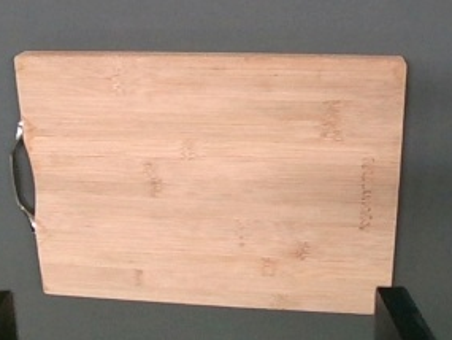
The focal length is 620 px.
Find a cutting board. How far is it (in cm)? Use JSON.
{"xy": [216, 180], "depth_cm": 53.9}
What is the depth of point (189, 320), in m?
0.596
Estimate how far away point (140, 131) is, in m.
0.535
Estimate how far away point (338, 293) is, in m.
0.557
